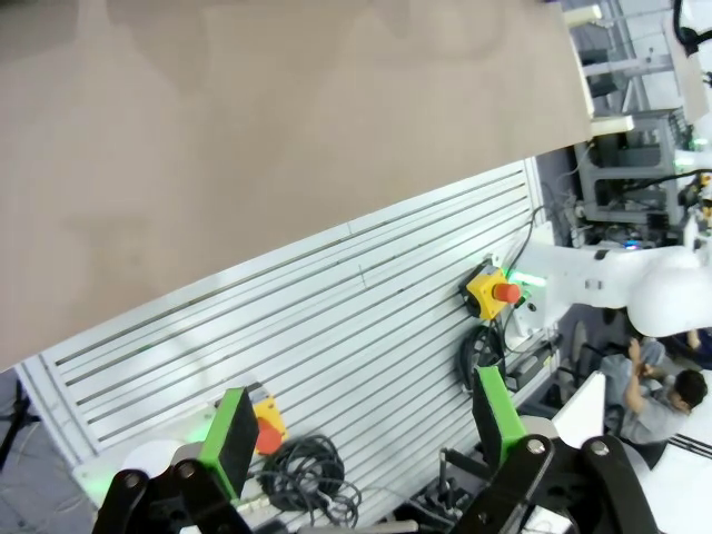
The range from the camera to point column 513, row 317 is 0.842 meters.
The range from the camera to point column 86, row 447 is 0.433 meters.
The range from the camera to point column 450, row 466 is 0.818 meters.
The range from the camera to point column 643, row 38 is 2.987 meters.
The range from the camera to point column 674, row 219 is 1.787 meters.
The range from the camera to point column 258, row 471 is 0.535 meters.
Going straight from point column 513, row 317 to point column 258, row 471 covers 0.608 meters.
